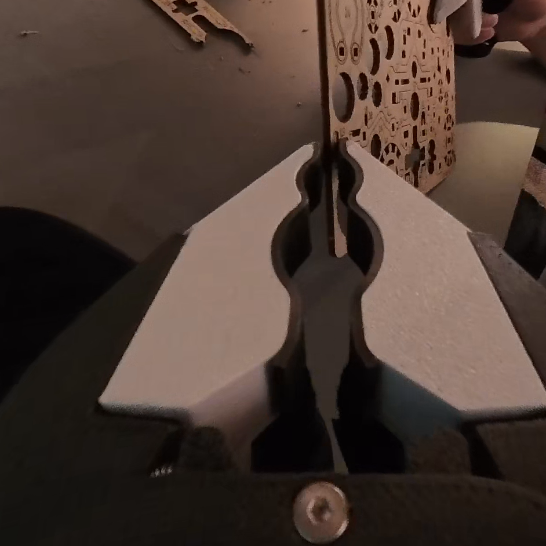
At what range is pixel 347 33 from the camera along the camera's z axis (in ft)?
0.434

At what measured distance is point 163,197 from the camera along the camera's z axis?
229mm

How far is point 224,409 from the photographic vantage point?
72mm

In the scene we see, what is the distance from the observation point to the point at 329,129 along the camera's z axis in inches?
5.23

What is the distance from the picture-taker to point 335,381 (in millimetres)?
212

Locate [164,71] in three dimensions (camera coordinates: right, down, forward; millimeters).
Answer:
(-60, -116, 259)

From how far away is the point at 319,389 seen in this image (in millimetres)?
210

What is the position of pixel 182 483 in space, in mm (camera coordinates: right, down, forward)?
(-9, 23, 60)

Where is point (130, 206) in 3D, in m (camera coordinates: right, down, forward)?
(-0.064, -0.033, 0.224)

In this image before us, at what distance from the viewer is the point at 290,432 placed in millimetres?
188

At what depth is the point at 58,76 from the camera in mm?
243

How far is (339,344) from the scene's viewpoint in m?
0.219
